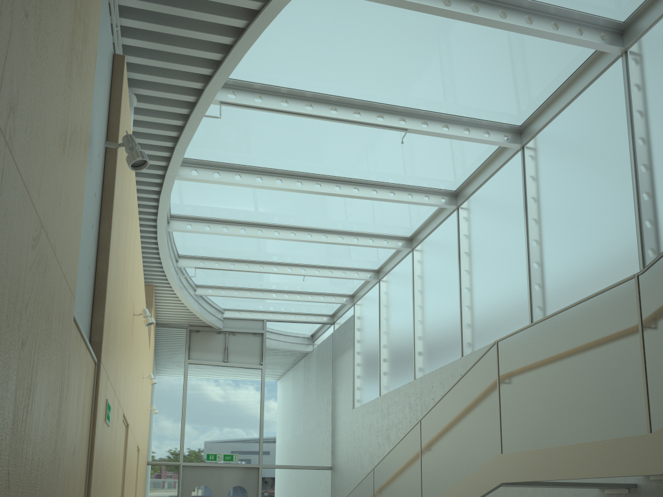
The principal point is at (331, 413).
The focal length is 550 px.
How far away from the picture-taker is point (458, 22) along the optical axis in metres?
5.50

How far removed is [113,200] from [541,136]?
18.9 ft

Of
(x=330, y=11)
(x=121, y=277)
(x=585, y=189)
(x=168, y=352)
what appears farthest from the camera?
(x=168, y=352)

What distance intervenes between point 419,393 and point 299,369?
5.70 metres

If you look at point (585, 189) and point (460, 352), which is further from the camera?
point (460, 352)

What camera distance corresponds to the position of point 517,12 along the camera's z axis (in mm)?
5351

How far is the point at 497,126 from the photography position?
7.20 metres

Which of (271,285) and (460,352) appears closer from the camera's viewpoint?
(460,352)

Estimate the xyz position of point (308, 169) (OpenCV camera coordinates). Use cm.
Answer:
(-34, -355, 802)

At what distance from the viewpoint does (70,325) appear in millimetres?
2209

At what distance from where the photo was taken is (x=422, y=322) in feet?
32.7

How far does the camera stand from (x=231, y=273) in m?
12.0

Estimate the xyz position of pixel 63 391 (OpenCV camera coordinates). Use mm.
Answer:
(-1048, -83, 2153)

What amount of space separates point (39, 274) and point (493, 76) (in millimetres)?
6369

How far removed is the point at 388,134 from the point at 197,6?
3273mm

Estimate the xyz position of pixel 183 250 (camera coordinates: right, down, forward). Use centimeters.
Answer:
(-287, -316, 1069)

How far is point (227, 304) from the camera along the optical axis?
1414cm

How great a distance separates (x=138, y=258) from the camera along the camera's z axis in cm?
596

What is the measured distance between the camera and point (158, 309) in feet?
41.8

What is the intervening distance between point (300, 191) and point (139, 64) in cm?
320

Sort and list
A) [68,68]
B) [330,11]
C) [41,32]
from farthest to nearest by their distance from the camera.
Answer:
[330,11], [68,68], [41,32]

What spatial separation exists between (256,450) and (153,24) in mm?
10460

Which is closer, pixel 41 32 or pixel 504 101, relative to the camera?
pixel 41 32
